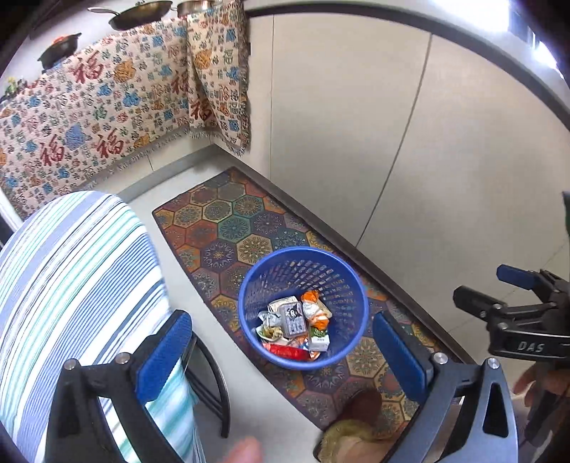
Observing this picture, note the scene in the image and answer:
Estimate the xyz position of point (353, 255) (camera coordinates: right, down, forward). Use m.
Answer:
(0.247, 0.032, 0.714)

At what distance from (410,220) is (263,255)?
1.583 feet

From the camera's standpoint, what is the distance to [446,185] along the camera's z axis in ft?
1.075

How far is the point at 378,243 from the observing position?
574 mm

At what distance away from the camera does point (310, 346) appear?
0.509 metres

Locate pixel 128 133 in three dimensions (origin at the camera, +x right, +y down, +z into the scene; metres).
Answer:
(-0.623, -0.461, 0.640)

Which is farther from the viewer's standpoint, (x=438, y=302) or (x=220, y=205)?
(x=220, y=205)

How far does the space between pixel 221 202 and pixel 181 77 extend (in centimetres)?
59.9

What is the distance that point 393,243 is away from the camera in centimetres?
52.6

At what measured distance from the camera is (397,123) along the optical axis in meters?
0.338

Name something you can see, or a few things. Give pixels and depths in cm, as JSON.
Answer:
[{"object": "patterned rug", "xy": [231, 220], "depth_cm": 83.6}]

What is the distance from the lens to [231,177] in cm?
100.2

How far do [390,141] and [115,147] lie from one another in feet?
3.149

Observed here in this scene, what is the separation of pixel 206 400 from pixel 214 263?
448 mm

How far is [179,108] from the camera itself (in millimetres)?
737

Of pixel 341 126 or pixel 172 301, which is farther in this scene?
pixel 172 301

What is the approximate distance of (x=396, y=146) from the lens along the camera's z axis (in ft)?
1.223

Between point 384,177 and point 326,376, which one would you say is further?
point 326,376
